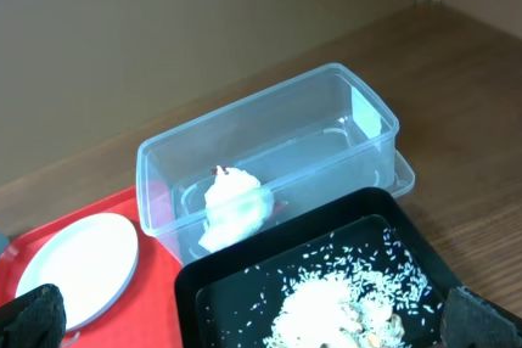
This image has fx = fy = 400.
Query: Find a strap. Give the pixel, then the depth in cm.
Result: Strap not found
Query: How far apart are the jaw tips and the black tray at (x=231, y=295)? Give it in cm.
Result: 38.5
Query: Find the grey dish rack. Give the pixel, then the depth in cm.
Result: Not visible
